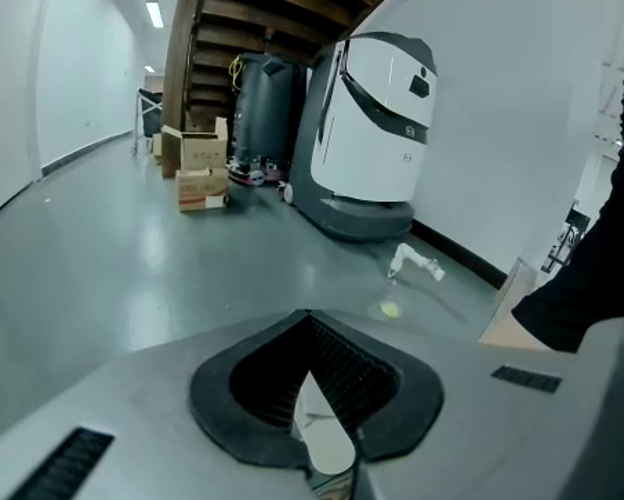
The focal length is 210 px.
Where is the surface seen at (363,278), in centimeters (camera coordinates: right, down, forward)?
(21.7, 12.2, 87.9)

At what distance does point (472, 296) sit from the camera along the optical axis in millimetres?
871

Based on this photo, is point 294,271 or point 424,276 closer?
point 294,271

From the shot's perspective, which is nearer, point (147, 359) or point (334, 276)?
point (147, 359)

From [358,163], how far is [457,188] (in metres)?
0.65

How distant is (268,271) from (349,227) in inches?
16.88

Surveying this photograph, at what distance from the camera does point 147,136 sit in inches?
73.47

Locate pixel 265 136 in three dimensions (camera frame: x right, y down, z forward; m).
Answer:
(-0.362, -0.883, 1.438)

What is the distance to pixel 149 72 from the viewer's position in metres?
2.77

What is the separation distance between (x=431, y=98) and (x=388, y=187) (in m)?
0.55

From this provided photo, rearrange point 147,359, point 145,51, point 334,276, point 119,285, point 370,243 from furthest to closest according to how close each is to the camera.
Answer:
1. point 145,51
2. point 370,243
3. point 334,276
4. point 119,285
5. point 147,359

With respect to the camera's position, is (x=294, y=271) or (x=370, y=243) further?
(x=370, y=243)

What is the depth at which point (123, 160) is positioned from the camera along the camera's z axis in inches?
63.50

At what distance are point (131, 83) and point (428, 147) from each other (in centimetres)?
524.3

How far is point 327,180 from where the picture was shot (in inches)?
38.88

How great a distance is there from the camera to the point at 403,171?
952mm

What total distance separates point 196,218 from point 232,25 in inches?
63.73

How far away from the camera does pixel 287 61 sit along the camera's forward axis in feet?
3.78

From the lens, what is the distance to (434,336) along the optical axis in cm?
66.1

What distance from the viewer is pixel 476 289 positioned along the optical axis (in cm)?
92.3

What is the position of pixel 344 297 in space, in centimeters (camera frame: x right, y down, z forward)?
(11.8, 17.6, 76.9)

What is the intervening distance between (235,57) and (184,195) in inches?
59.67

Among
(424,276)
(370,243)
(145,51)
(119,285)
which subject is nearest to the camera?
(119,285)
